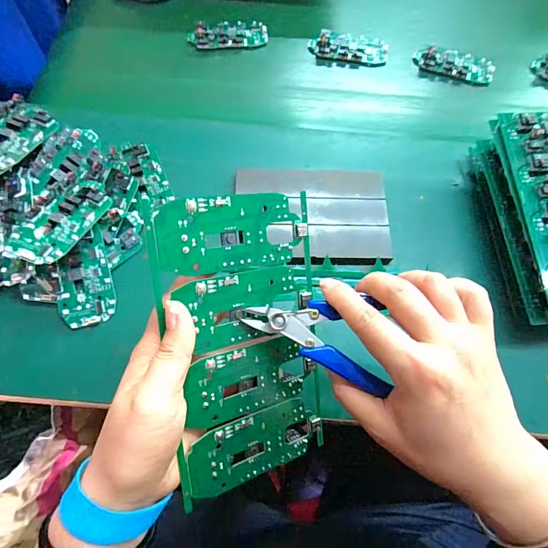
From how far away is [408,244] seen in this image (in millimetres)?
365

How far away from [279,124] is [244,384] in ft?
0.98

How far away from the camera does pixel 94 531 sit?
7.62 inches

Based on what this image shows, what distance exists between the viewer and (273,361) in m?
0.26

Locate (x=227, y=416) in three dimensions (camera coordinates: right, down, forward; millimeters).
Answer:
(-30, 92, 240)

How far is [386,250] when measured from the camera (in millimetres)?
349

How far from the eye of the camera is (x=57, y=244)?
0.30m

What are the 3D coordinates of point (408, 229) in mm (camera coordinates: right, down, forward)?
(134, -44, 372)

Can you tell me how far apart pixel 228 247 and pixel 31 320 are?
20.7 cm

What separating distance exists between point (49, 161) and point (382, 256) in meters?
0.32

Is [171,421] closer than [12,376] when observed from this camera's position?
Yes

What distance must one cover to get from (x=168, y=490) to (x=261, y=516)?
0.871 feet

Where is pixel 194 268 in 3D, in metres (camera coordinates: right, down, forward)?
(-0.047, -0.003, 0.221)

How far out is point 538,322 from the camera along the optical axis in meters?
0.31

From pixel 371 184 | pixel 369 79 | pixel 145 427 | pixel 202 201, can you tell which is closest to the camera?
pixel 145 427

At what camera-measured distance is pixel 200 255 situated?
0.22 meters

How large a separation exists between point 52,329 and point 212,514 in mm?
279

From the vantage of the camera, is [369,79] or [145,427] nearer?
[145,427]

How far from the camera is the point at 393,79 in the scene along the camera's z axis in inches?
17.93

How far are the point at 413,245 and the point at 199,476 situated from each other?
27.3cm

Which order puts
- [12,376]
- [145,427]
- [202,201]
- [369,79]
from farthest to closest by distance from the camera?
[369,79] → [12,376] → [202,201] → [145,427]

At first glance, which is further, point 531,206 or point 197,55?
point 197,55

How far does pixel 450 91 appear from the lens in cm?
45.3
